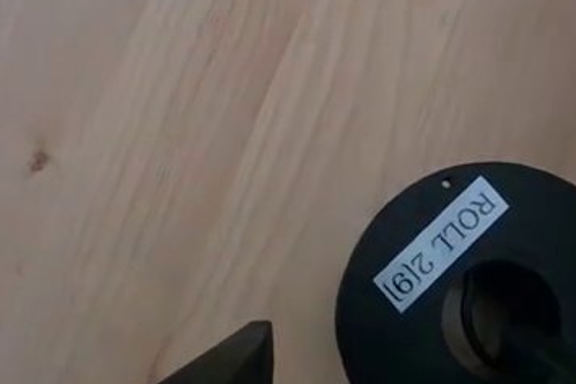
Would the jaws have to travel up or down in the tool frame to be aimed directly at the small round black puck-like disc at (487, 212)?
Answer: up
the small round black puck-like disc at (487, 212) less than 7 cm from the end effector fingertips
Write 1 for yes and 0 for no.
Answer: 1
